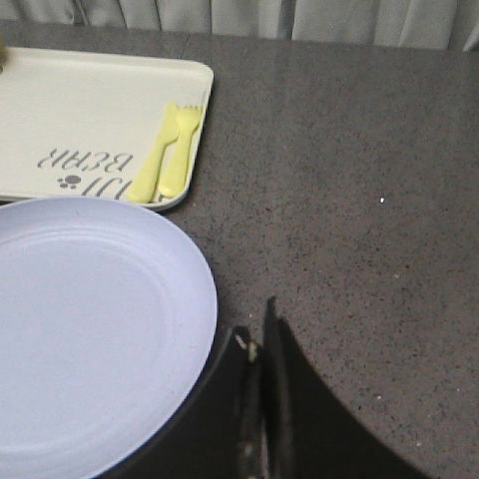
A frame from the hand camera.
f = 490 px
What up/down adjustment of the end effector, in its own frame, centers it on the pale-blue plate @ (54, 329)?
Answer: down by 114 mm
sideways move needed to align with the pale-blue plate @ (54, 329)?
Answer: left by 140 mm
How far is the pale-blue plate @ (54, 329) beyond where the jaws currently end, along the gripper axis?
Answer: 195 mm
